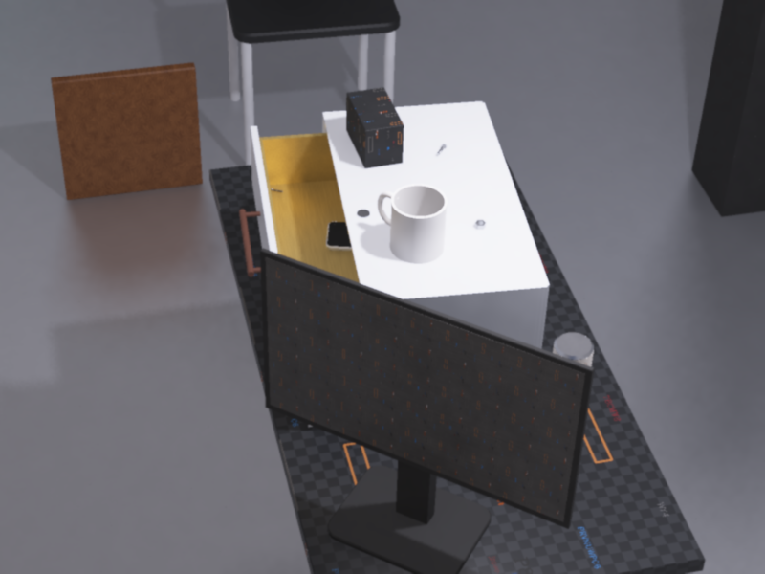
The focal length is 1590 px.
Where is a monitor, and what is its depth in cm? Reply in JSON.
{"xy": [422, 412], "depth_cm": 230.0}
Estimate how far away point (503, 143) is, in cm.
452.6
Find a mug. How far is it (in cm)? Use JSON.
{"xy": [416, 222], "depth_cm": 245.9}
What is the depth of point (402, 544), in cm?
243.1
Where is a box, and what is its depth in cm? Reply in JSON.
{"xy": [375, 127], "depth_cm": 265.7}
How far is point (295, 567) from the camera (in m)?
3.34
